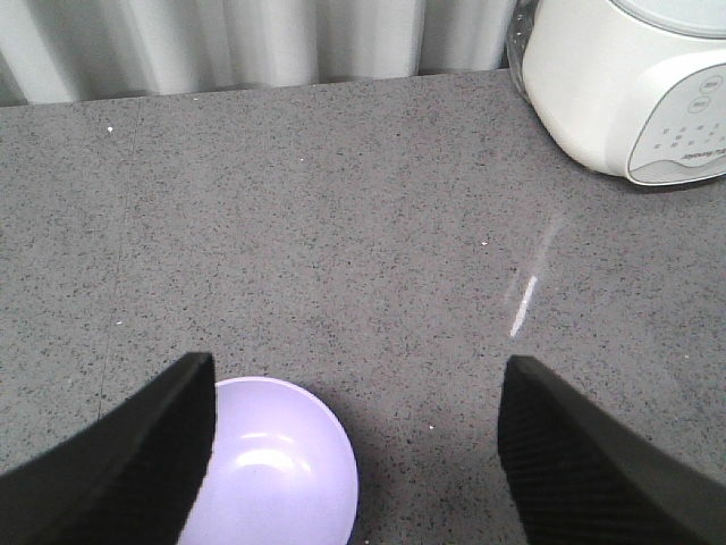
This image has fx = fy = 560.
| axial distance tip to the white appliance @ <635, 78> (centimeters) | 35.9 |
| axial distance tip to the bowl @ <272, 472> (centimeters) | 19.3 |
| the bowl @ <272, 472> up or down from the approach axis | down |
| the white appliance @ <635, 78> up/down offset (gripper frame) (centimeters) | up: 4.0 |
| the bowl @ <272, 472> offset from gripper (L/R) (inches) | left: 2.2 |
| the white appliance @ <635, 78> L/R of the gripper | right |
